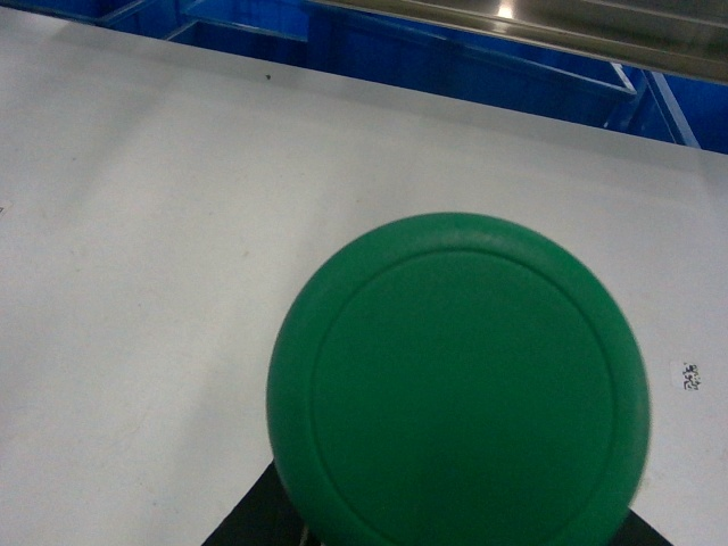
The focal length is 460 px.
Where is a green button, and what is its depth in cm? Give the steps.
Position in the image: (458, 393)
Opposite edges: (267, 379), (646, 379)
Apparent size = 646 - 267 = 379 px
Real size ≈ 5.8 cm
Depth = focal length × real size / apparent size = 460 × 5.8 / 379 = 7.0 cm
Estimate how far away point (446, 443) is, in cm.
6.5
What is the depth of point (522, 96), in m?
0.671
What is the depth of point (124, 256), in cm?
29.4
